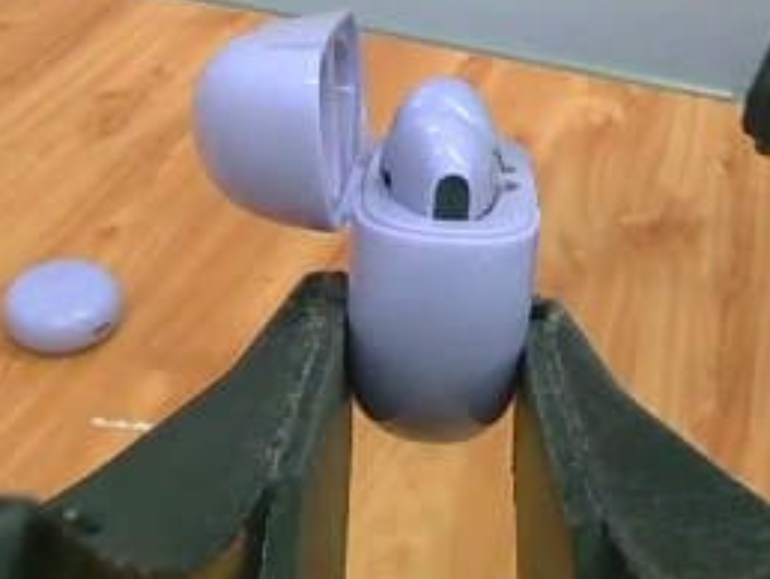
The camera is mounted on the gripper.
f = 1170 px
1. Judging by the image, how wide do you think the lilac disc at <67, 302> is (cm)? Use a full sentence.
The lilac disc at <67, 302> measures 4.8 cm across.
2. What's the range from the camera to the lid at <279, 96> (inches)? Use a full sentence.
The estimated depth of the lid at <279, 96> from the camera is 4.7 in.
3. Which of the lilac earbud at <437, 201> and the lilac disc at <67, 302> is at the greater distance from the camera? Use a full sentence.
In this photo, of the lilac earbud at <437, 201> and the lilac disc at <67, 302>, the more distant one is the lilac disc.
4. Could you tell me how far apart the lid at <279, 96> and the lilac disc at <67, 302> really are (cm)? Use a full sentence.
In the real scene, the lid at <279, 96> and the lilac disc at <67, 302> are separated by 40.3 cm, point to point.
